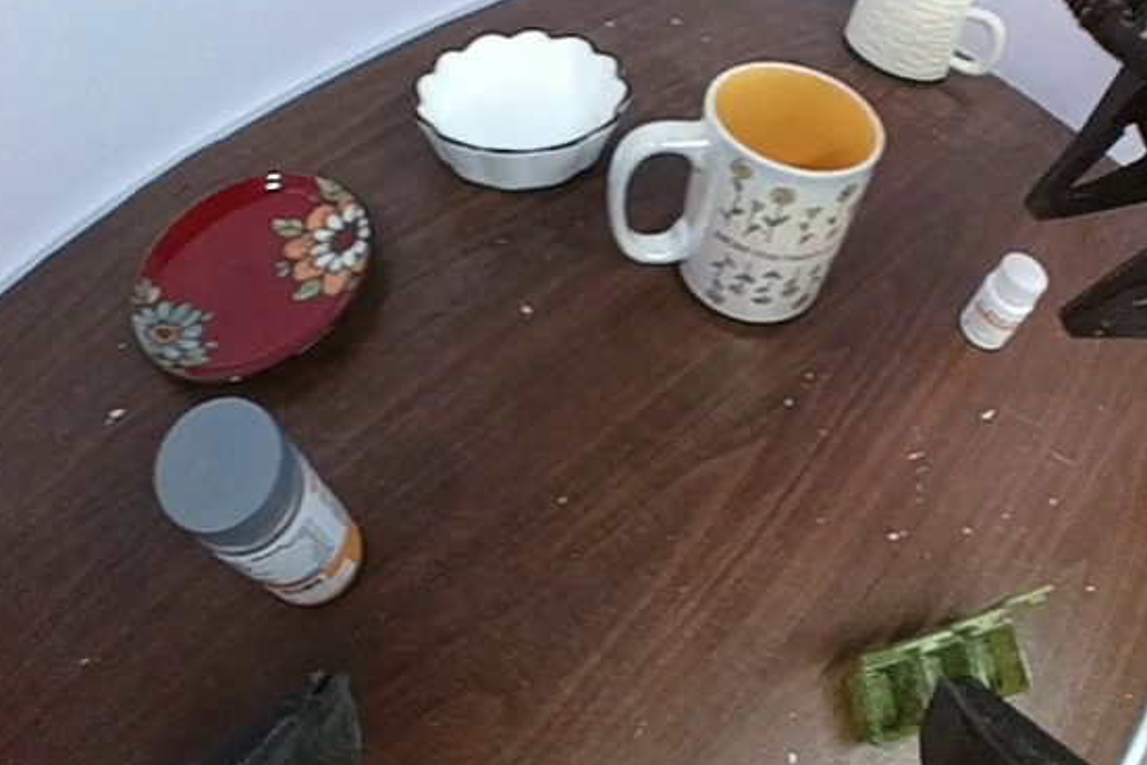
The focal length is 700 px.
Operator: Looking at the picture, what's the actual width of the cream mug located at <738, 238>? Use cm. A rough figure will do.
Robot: Roughly 11 centimeters.
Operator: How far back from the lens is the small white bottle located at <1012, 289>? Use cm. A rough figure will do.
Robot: Roughly 36 centimeters.
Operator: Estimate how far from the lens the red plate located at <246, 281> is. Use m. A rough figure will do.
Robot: Roughly 0.37 meters.
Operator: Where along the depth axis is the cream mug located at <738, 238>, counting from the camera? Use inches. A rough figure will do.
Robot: Roughly 13 inches.
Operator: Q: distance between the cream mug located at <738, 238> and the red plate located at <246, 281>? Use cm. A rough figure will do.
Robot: Roughly 29 centimeters.
